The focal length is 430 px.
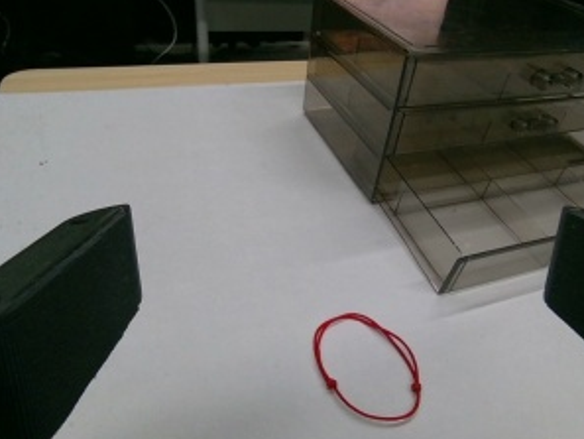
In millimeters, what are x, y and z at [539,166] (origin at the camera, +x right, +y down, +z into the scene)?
(203, -43, 338)

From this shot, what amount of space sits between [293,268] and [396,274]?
2.35 inches

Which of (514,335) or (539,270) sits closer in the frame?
(514,335)

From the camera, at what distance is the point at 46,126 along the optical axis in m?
0.33

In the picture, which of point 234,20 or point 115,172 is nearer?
point 115,172

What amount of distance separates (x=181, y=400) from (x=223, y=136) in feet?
0.70

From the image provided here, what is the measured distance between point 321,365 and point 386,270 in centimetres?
7.5

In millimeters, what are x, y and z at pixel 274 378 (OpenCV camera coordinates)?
(-8, 72, 194)

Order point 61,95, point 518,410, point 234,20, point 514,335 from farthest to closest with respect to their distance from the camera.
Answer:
point 234,20 > point 61,95 > point 514,335 > point 518,410

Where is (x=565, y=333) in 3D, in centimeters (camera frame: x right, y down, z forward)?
(14.8, 6.2, 22.3)

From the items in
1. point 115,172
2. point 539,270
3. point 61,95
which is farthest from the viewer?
point 61,95

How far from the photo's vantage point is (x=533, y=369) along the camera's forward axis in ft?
0.68

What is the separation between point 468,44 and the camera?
241mm

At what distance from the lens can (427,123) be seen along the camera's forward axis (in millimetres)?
260

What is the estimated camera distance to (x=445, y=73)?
0.786ft

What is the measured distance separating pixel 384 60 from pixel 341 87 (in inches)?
2.43

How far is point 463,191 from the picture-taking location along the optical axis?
0.30 m

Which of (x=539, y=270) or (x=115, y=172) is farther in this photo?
(x=115, y=172)

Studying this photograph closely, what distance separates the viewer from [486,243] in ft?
0.88

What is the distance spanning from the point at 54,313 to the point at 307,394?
0.480ft

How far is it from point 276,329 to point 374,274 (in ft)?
0.22

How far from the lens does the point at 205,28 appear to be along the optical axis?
4.836 ft

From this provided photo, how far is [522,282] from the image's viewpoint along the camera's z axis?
247 millimetres
